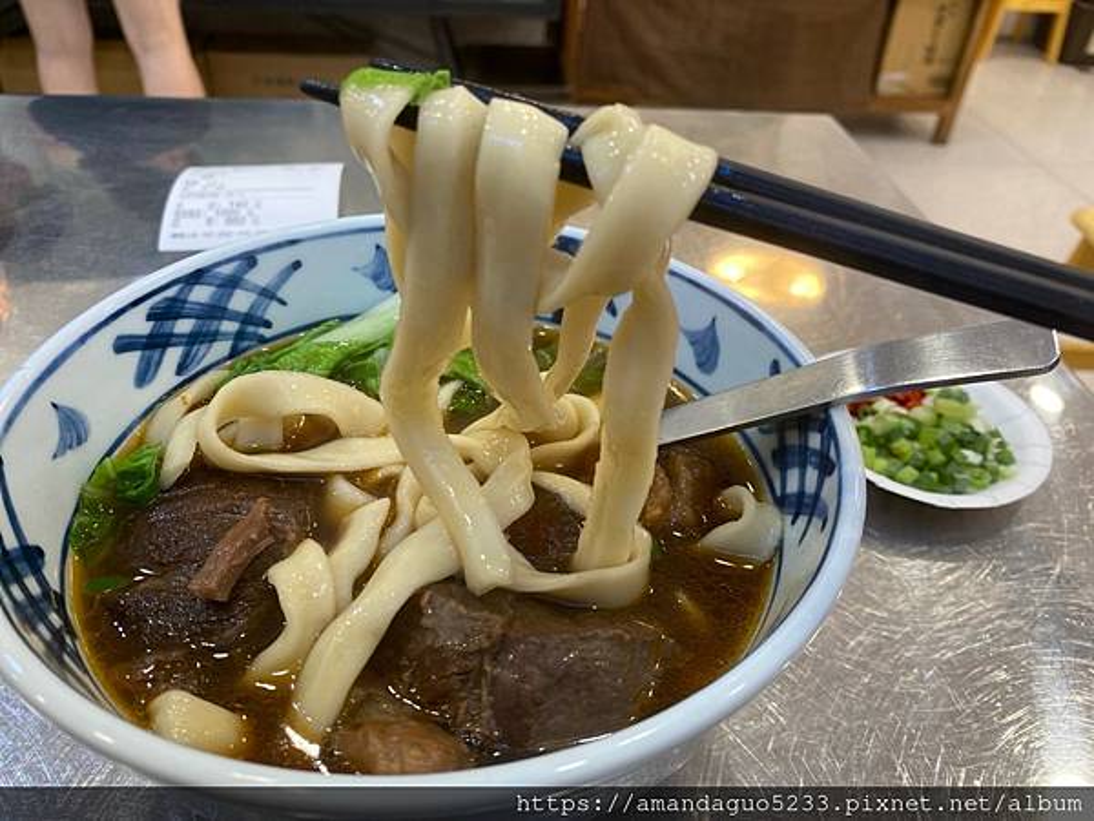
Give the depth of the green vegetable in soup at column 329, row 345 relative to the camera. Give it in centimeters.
approximately 38.4 centimeters
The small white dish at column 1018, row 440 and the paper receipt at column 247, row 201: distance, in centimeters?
approximately 29.7 centimeters
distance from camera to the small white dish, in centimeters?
approximately 42.8 centimeters
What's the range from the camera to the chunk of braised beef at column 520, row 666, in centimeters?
approximately 30.3 centimeters
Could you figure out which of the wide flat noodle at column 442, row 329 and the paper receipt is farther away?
the paper receipt
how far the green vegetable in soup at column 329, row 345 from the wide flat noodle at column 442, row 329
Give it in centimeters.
approximately 9.9 centimeters
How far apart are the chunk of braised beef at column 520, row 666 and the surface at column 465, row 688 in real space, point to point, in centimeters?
approximately 1.4 centimeters
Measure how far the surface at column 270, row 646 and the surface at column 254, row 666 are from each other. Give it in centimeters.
approximately 0.6 centimeters
